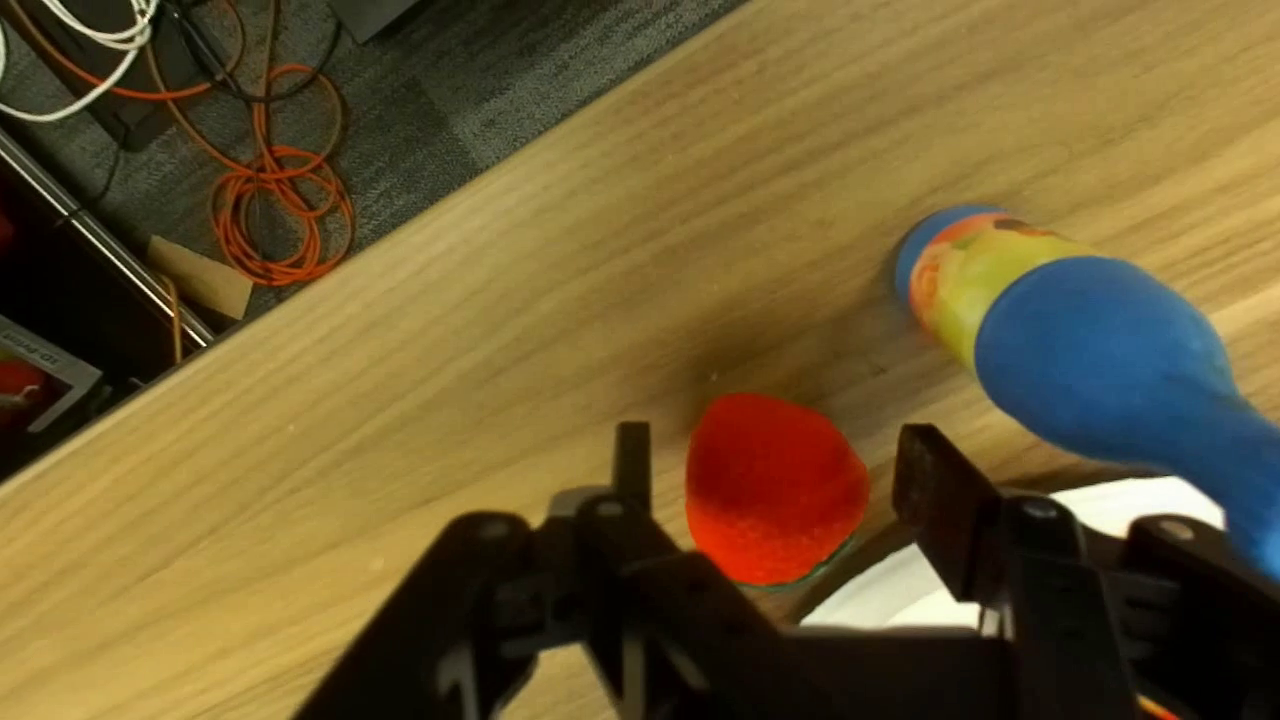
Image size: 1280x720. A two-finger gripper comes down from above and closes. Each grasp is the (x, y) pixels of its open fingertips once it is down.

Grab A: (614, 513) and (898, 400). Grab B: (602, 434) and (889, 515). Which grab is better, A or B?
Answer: B

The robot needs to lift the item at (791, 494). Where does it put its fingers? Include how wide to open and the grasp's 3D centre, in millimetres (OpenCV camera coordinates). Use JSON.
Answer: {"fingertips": [[612, 439], [913, 462]], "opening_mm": 78, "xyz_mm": [31, 22, 188]}

